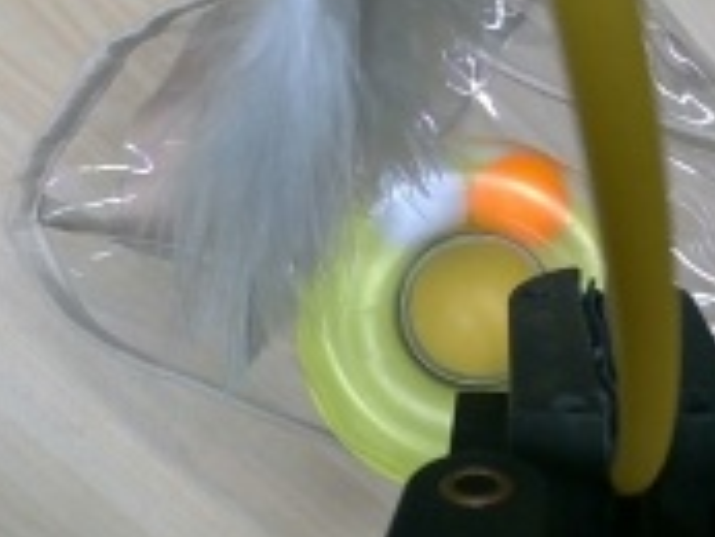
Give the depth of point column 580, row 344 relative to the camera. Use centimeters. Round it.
About 10cm.
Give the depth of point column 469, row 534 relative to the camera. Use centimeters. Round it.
About 7cm.
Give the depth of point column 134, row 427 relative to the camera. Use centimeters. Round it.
About 43cm.
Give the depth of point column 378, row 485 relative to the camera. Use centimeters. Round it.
About 43cm.
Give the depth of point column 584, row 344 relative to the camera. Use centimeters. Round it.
About 10cm.
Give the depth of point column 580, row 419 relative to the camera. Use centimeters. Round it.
About 8cm.
